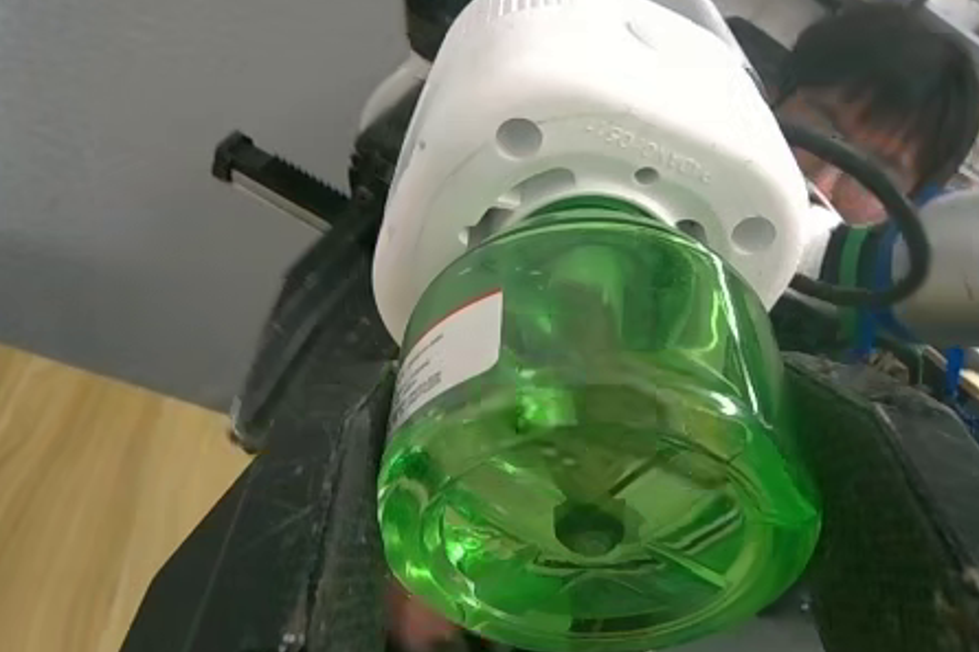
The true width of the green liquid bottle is 4 cm.
